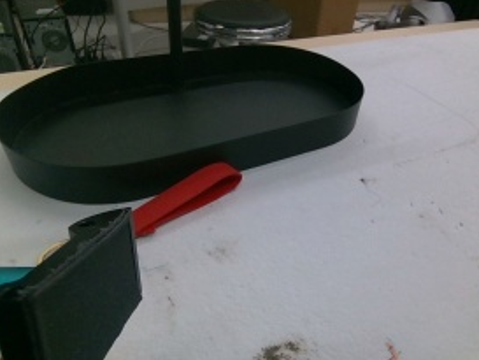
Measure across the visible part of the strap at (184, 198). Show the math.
Real size ≈ 1.8 cm
Opposite edges: (178, 185), (191, 210)
Size in the image = √((191 − 178)² + (210 − 185)²) = 28 px
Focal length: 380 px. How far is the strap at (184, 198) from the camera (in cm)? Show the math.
Distance from the camera = focal length × real size / size in the image = 380 × 1.8 / 28 = 24.4 cm
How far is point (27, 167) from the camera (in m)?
0.234
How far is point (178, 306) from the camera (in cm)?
19.7
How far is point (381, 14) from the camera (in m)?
2.965
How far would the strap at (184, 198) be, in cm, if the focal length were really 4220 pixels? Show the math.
Distance from the camera = focal length × real size / size in the image = 4220 × 1.8 / 28 = 271.3 cm
